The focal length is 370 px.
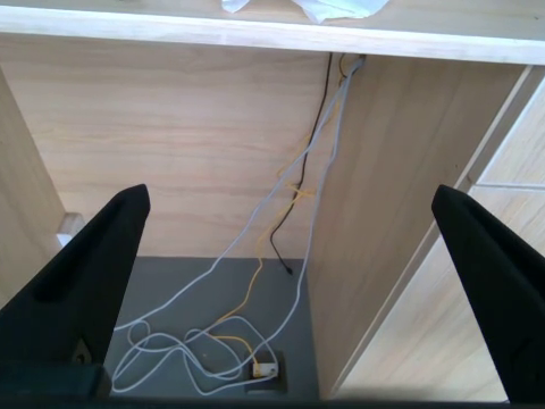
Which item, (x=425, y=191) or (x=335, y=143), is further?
(x=335, y=143)

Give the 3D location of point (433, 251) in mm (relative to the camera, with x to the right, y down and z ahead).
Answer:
(198, 59, 478)

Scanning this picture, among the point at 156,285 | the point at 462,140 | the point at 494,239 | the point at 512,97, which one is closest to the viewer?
the point at 494,239

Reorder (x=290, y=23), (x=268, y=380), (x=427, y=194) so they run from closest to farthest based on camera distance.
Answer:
(x=290, y=23) → (x=427, y=194) → (x=268, y=380)

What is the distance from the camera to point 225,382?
1025mm

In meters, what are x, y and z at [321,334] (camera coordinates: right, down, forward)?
(0.132, 0.350, 1.025)

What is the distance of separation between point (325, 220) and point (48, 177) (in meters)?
0.731

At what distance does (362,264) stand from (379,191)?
153mm

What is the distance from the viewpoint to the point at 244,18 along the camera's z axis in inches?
9.95

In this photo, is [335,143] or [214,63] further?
[335,143]

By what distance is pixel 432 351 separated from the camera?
0.686 meters

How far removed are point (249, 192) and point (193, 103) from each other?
299mm

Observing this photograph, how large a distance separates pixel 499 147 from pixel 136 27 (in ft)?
1.032

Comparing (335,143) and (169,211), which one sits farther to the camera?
(169,211)

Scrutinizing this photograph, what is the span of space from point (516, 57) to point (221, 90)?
2.140 feet

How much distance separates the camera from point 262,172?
3.331 ft

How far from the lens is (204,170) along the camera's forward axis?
1011mm

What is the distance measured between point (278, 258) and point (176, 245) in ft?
1.098

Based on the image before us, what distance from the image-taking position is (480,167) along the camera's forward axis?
38.5cm

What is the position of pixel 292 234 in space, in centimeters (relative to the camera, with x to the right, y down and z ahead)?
(6.1, 9.6, 118.6)

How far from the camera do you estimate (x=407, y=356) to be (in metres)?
0.712

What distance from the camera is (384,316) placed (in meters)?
0.615

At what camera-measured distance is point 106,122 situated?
0.899m
